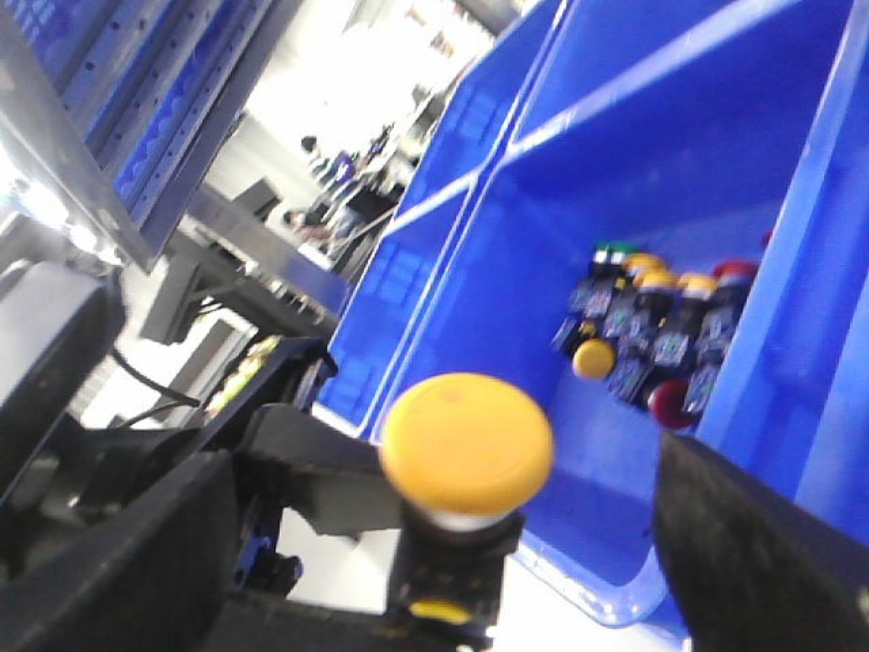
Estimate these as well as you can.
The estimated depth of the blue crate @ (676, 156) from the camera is 52.0 cm.
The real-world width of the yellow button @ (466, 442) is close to 3.7 cm.
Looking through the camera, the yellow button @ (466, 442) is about 14.4 cm away.
